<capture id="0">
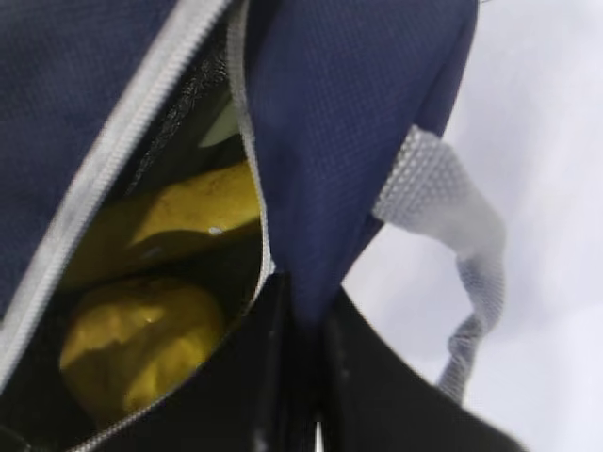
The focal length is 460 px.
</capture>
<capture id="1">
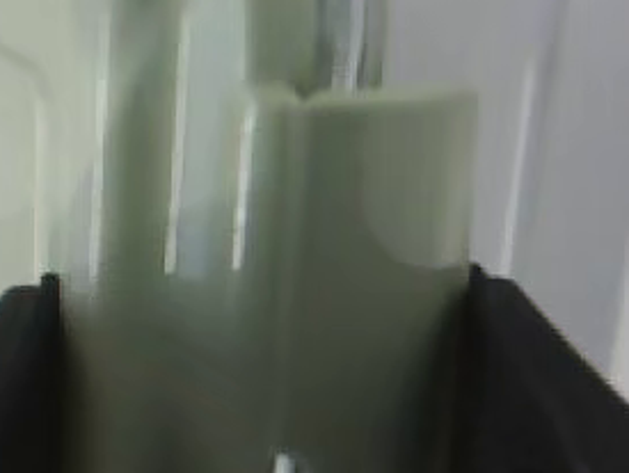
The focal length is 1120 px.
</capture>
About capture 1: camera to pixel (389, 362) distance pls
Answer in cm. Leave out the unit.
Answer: 10.1
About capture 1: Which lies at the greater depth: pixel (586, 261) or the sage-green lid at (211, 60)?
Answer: pixel (586, 261)
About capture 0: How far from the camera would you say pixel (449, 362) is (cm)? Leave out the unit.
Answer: 29.8
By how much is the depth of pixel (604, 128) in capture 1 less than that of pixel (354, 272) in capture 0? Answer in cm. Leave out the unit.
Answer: 14.4
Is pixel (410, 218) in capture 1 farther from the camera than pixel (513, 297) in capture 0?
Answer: No
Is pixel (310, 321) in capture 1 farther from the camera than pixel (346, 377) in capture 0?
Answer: Yes
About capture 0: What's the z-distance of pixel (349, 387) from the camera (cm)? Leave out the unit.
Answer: 7.2
